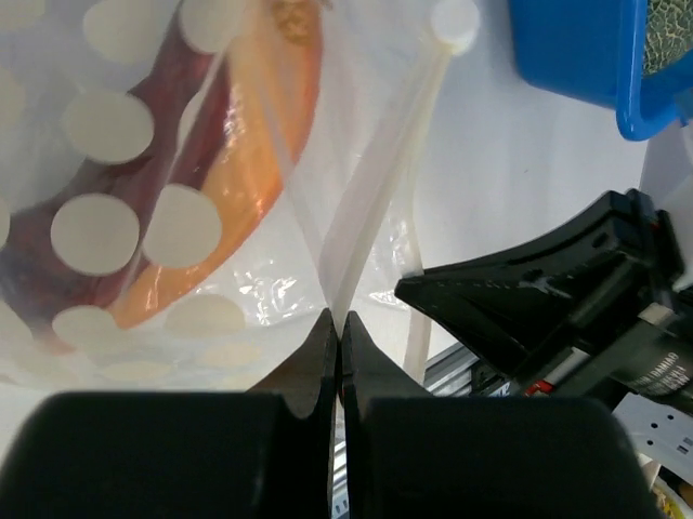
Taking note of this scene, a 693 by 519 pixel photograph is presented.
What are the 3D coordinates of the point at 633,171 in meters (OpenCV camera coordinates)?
(0.396, -0.128, 0.578)

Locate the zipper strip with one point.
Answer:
(413, 131)

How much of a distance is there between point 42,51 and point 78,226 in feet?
0.310

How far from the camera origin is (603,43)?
0.958ft

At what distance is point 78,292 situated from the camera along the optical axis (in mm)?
258

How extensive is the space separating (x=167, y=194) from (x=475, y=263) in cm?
19.4

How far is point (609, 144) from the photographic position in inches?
20.50

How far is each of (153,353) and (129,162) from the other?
0.138m

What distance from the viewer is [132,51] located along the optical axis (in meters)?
0.237

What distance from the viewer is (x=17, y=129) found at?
9.00 inches

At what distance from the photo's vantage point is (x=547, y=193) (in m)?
0.493

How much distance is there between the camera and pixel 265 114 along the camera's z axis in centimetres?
28.6

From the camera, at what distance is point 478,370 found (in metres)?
0.552

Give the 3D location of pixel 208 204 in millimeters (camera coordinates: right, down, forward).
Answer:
(-94, -39, 282)

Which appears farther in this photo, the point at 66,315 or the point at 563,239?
the point at 66,315

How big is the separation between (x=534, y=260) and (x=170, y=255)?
22.0 cm

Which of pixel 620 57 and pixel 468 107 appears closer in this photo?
pixel 620 57
